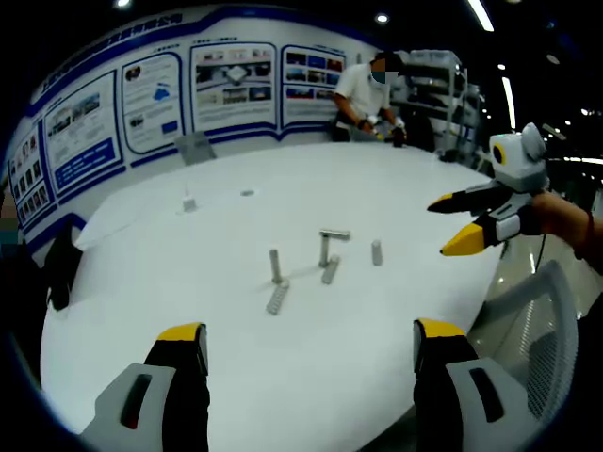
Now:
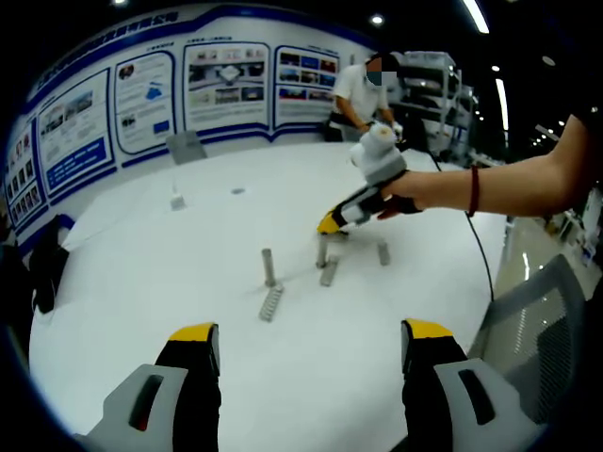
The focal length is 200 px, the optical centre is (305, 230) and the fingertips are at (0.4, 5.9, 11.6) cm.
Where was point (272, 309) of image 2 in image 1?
[279, 304]
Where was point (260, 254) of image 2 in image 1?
[268, 255]
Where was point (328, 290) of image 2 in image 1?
[330, 287]
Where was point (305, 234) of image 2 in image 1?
[309, 235]
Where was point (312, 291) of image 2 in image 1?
[316, 288]
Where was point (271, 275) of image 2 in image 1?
[278, 273]
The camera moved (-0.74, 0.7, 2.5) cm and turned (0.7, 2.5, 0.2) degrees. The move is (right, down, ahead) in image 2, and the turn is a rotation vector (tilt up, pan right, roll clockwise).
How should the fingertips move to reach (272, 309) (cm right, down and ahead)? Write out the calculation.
In image 1: (279, 304)
Lens distortion: small
Corrected for the turn = (279, 304) rotated by (-0.7, -2.5, -0.2) degrees = (270, 307)
Disparity in x = 270 − 272 = -2 px, too small to triangulate
Depth by eye ≈ 22.6 cm
Right of the camera ≈ -4.0 cm
Down from the camera ≈ 9.6 cm
From the fingertips = (right, down, depth) − fingertips = (-4.0, 9.6, 22.6) − (0.4, 5.9, 11.6) = (-4.4, 3.7, 11.0) cm
Between the fingers? no
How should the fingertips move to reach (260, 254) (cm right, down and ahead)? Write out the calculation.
In image 1: (268, 255)
Lens distortion: small
Corrected for the turn = (268, 255) rotated by (-0.7, -2.5, -0.2) degrees = (259, 258)
Disparity in y = 258 − 254 = 4 px, too small to triangulate
Depth by eye ≈ 31.7 cm
Right of the camera ≈ -7.4 cm
Down from the camera ≈ 3.9 cm
From the fingertips = (right, down, depth) − fingertips = (-7.4, 3.9, 31.7) − (0.4, 5.9, 11.6) = (-7.8, -2.0, 20.1) cm
Between the fingers? no
